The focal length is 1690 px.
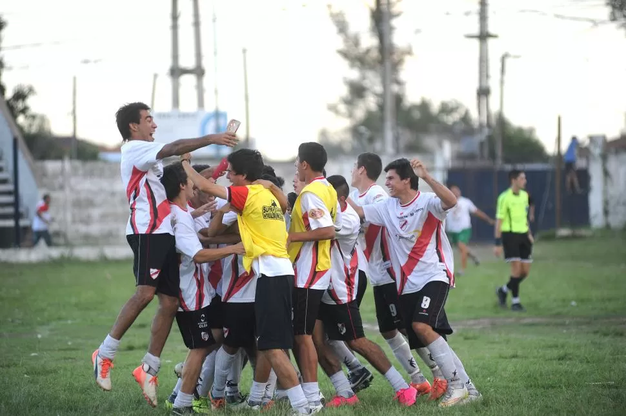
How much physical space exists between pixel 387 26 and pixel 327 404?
50.9m

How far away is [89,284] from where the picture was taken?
37.8m

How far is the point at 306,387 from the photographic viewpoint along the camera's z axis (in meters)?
14.2

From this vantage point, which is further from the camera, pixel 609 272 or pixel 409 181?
pixel 609 272

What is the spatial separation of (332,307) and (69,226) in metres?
44.8

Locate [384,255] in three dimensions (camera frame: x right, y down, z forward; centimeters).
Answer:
(69, 46, 1625)

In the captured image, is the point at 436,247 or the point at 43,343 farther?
the point at 43,343

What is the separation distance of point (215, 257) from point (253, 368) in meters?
2.44

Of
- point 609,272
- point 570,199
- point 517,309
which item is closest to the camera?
point 517,309

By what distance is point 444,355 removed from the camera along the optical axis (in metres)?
14.8

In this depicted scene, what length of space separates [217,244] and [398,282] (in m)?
1.72

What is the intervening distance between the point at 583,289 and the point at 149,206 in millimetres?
19655

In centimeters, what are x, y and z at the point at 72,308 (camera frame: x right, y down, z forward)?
(-437, 183, 3073)

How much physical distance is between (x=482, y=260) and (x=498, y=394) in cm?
3557

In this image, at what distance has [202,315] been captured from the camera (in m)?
14.6

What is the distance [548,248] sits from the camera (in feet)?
182

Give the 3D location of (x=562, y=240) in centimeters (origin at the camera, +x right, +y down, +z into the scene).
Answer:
(897, 118, 6075)

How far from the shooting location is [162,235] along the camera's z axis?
1446 cm

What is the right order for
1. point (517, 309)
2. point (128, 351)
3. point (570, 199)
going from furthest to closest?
point (570, 199) → point (517, 309) → point (128, 351)

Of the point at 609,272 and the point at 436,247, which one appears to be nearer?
the point at 436,247

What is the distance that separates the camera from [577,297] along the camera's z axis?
102 ft

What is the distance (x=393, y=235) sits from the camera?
15781 millimetres

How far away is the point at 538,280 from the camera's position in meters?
36.9
